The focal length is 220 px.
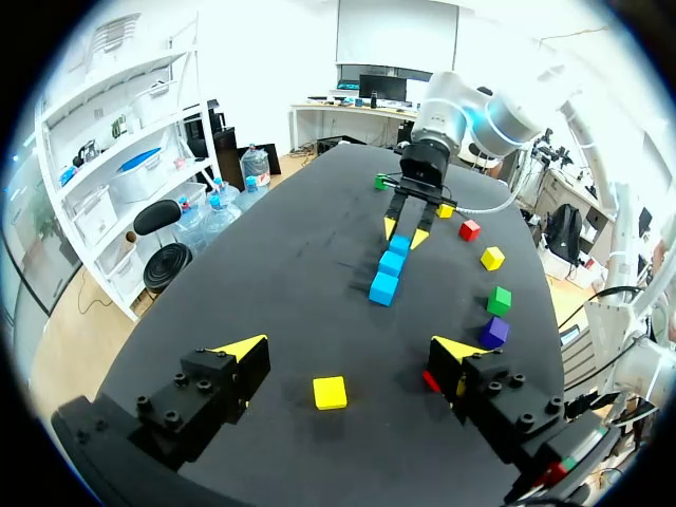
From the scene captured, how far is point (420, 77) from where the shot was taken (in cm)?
220.6

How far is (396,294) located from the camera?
31.4 centimetres

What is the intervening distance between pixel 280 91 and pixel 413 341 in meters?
3.053

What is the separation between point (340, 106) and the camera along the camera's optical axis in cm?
218.0

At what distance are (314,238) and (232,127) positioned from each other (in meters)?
1.748

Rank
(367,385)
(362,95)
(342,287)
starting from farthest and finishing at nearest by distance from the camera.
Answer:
(362,95) > (342,287) > (367,385)

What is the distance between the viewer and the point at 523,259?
14.88 inches

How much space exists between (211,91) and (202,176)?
0.886m

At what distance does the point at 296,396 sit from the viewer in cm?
20.6

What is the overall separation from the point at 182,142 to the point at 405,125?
2.274 m

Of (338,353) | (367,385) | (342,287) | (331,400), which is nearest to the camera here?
(331,400)

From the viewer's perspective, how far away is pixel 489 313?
0.287 m

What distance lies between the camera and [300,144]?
116.91 inches

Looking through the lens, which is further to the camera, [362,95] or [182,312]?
[362,95]

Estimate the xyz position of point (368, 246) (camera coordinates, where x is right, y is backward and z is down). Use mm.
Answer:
(34, -383, -20)

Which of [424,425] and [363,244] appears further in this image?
[363,244]

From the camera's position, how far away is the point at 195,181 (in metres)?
1.570

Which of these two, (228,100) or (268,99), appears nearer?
(228,100)

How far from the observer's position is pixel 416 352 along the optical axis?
0.249 meters

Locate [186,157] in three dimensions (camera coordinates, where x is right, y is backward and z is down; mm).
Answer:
(-1367, -1365, -848)

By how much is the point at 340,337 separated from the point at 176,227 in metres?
1.278

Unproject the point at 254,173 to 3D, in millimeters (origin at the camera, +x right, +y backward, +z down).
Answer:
(-904, -1884, -810)

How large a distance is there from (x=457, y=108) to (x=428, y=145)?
0.398 ft
